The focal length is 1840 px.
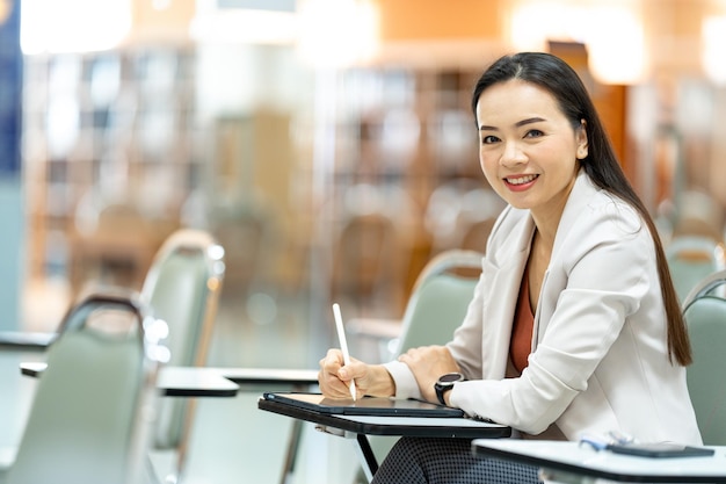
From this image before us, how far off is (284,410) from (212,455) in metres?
3.24

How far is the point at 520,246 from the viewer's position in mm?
3560

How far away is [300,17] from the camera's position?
410 inches

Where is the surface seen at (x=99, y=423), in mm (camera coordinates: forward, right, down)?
(3029, -434, 298)

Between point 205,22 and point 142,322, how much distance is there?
23.3ft

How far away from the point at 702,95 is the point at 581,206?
12.8 m

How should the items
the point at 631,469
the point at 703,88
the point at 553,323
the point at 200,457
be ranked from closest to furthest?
1. the point at 631,469
2. the point at 553,323
3. the point at 200,457
4. the point at 703,88

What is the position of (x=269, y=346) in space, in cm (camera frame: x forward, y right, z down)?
(1099, -56, 62)

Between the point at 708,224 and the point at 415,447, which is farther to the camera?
the point at 708,224

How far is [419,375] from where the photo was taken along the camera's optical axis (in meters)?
3.63

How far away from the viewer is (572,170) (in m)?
3.36

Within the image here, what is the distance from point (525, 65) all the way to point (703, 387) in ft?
2.24

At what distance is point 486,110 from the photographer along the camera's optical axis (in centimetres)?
338

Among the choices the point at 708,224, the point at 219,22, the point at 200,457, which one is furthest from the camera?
the point at 708,224

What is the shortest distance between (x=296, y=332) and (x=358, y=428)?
7.91 metres

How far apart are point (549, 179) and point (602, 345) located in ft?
1.32

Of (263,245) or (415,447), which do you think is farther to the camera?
(263,245)

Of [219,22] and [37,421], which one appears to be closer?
[37,421]

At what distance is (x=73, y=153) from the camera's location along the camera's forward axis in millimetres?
10847

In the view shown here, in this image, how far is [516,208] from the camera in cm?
361

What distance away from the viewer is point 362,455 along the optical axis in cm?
331

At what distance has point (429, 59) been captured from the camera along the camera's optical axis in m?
15.9

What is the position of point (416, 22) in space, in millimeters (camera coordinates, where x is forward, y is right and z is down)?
(15089, 442, -1797)
